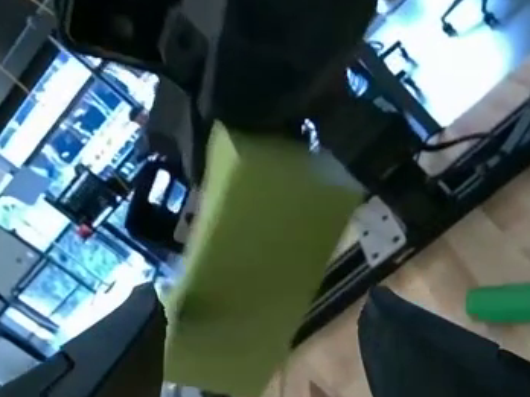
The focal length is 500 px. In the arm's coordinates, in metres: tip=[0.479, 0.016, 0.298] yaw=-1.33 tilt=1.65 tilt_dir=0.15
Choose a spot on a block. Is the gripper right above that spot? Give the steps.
Block: pixel (255, 253)
Spot straight below the gripper: (260, 313)
Gap right in the image ≈ 0.010 m
Gap up in the image ≈ 0.002 m
Image right, in the arm's axes = (cos(yaw), sin(yaw)) = (cos(-1.33), sin(-1.33)) = (0.238, -0.971)
Image up, in the arm's axes = (-sin(yaw), cos(yaw)) = (0.971, 0.238)
Move = gap right × image right + gap up × image up = 0.010 × (0.238, -0.971) + 0.002 × (0.971, 0.238) = (0.004, -0.009) m
Target = tip + move = (0.479, 0.016) + (0.004, -0.009) = (0.483, 0.007) m
Length of the move = √(0.004² + (-0.009)²) = 0.010 m
Lined up (within 0.02 m)? 0.010 < 0.02, so yes
